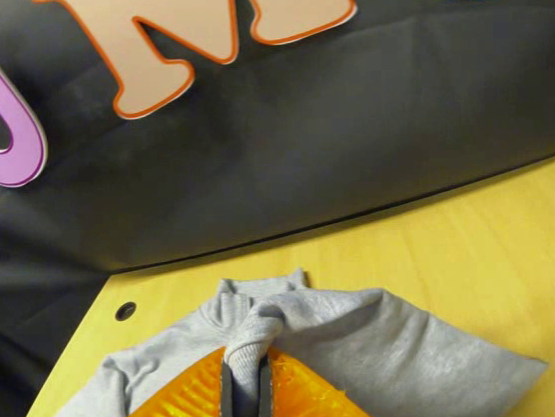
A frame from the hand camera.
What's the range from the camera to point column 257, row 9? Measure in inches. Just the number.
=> 13.8
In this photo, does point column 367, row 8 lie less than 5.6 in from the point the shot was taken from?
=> no
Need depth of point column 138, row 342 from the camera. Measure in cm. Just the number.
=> 49.8
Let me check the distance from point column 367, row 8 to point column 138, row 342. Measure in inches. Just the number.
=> 28.3
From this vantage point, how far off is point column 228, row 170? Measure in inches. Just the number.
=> 19.4
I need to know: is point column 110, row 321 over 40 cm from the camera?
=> yes
